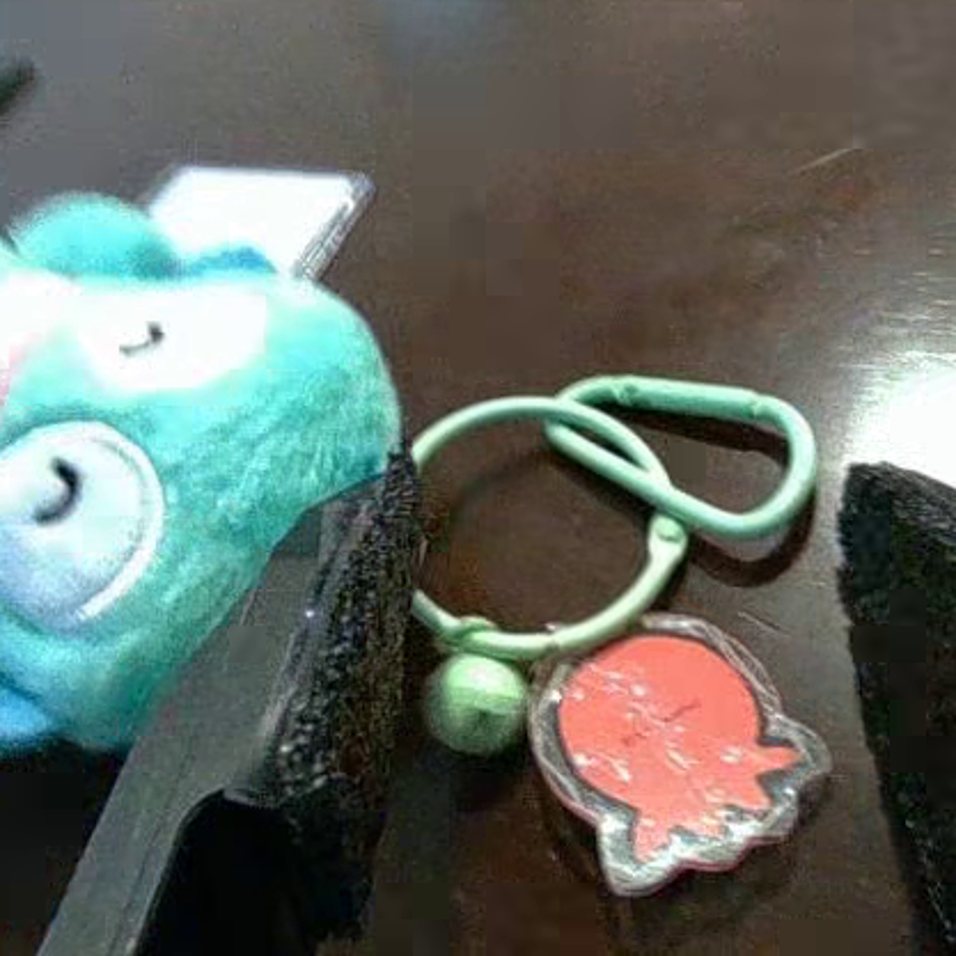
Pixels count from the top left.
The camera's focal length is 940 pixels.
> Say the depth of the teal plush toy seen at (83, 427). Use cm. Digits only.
10.0
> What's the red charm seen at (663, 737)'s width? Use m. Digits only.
0.025
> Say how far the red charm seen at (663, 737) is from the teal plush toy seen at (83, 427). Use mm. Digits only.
70
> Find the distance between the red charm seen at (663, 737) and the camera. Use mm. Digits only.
97
